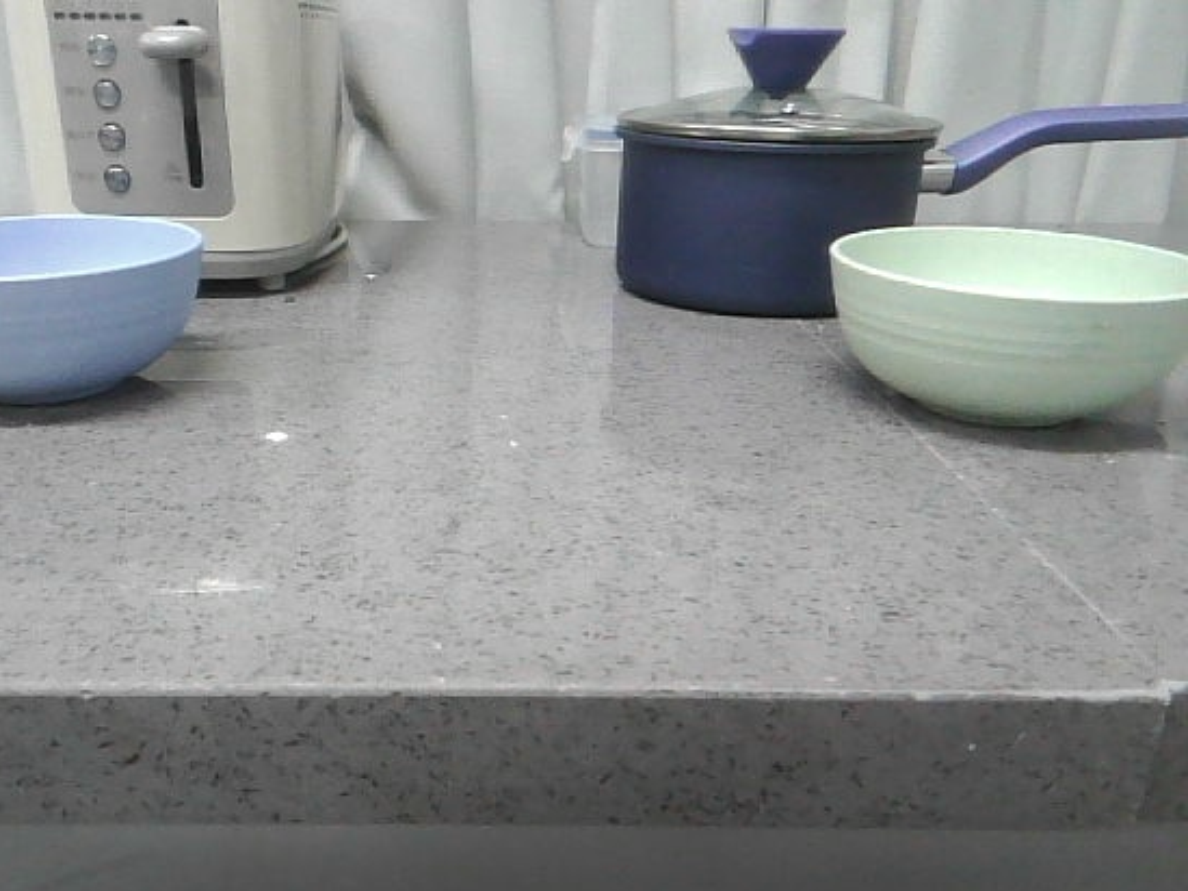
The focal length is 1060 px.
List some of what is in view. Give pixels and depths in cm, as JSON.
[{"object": "green bowl", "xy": [987, 325], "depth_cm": 35.5}, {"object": "blue bowl", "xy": [16, 310], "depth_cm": 37.1}, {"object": "glass pot lid blue knob", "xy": [786, 59], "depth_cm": 55.1}, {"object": "dark blue saucepan", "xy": [715, 228], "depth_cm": 53.3}, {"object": "white curtain", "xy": [453, 109], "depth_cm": 83.7}, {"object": "cream toaster", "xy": [217, 122], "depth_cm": 54.3}]
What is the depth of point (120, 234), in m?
0.48
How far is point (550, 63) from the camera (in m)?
0.83
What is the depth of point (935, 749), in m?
0.25
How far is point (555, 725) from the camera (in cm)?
24.6
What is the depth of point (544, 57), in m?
0.79
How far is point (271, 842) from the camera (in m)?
0.28
